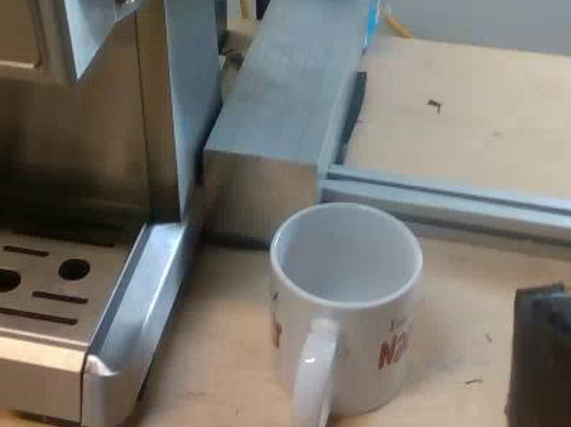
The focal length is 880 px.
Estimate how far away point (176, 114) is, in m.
0.520
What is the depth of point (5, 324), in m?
0.495
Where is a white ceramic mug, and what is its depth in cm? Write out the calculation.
Position in the image: (354, 278)
Edges: (343, 202), (352, 415)
Span in pixels = √((352 - 343)² + (415 - 202)²) = 213 px
Real span ≈ 12.1 cm
Distance from the camera = focal length · real span / span in pixels = 880 · 12.1 / 213 = 50.0 cm
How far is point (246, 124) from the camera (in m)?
0.592
